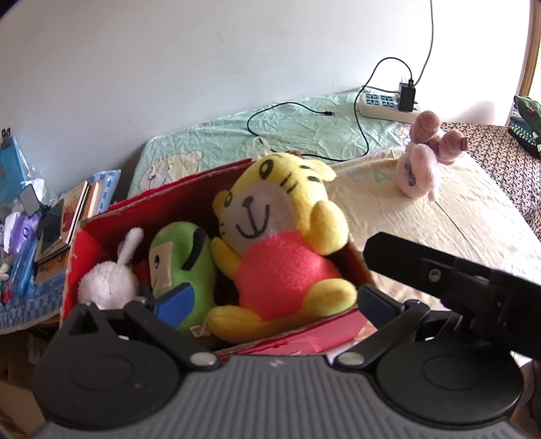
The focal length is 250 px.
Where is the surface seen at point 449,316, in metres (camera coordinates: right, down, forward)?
(0.066, 0.036, 0.076)

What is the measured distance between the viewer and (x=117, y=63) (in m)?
0.42

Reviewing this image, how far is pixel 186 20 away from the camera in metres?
0.41

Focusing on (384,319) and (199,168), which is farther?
(199,168)

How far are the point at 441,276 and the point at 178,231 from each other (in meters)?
0.22

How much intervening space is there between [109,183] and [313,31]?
65.0 cm

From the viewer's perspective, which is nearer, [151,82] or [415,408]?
[415,408]

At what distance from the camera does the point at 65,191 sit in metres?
0.59

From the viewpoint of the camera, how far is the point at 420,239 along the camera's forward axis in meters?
0.33

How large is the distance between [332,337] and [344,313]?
6.3 cm

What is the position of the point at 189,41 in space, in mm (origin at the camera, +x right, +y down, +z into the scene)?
(-210, -432, 451)

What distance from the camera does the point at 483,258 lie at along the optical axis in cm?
29.2

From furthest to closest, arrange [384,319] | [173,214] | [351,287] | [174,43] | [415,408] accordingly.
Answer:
[174,43], [173,214], [351,287], [384,319], [415,408]

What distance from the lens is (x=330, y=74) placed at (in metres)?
0.60

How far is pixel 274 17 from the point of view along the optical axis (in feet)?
1.49

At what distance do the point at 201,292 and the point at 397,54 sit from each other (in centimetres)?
80.9

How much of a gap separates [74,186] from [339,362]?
896 millimetres

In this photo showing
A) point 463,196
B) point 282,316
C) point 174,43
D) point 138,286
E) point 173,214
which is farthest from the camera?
point 174,43

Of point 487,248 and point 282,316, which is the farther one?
point 487,248

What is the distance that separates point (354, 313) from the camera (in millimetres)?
164

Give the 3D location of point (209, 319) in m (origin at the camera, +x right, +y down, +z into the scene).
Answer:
(-0.057, 0.078, 0.192)

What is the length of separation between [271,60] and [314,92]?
16.1 centimetres

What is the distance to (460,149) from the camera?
0.28 metres
